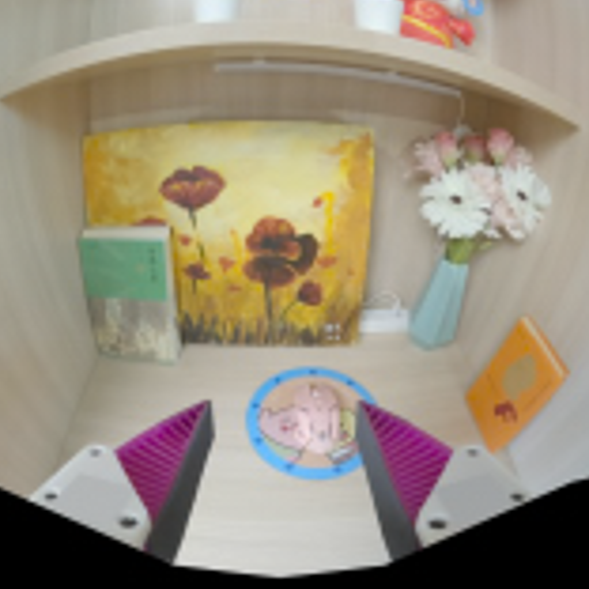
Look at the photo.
### If you measured from the camera, how much farther would the point at x=481, y=273 be than the point at x=269, y=137, in centimeters?
My estimate is 10.4cm.

### If you measured from the camera, how much farther would the point at x=364, y=488 be than the point at x=168, y=522, in centimeters?
My estimate is 33.3cm.

### So how far away from us is the point at x=39, y=126 in this picture, in centimeters?
Close to 31.3cm.

### From the camera, how far is the point at x=458, y=54, in centimeters?
Maybe 22.7cm.

### Looking at this photo, what's the depth of the point at x=504, y=311, in centimeters?
Roughly 49.7cm.

### how far the point at x=364, y=488 from the point at x=481, y=273
I need it in centimeters.
Around 44.0cm.

